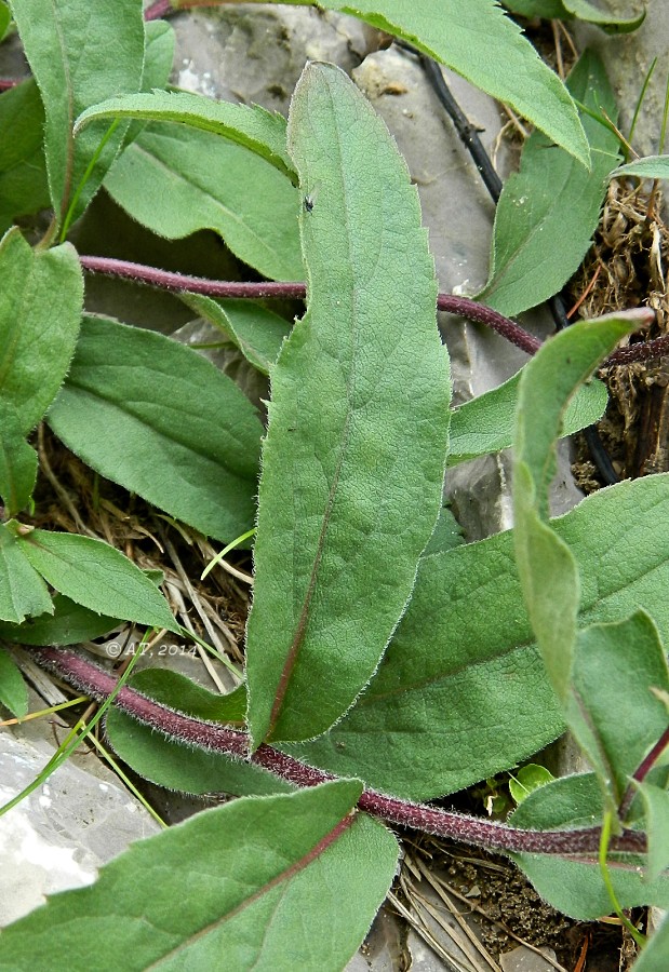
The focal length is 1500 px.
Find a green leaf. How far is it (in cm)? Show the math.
Location: (344, 421)
Edge pixels: (322, 729), (349, 81)
Size in pixels = √((349 - 322)² + (729 - 81)²) = 649 px
Actual size ≈ 7.8 cm
Depth = focal length × actual size / size in pixels = 1500 × 7.8 / 649 = 18.0 cm
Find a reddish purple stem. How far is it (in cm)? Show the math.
Location: (315, 777)
Edge pixels: (38, 660), (643, 850)
Size in pixels = √((643 - 38)² + (850 - 660)²) = 634 px
Actual size ≈ 7.8 cm
Depth = focal length × actual size / size in pixels = 1500 × 7.8 / 634 = 18.5 cm
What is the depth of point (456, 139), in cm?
23.7
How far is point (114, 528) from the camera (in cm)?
21.7
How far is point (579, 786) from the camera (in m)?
0.173
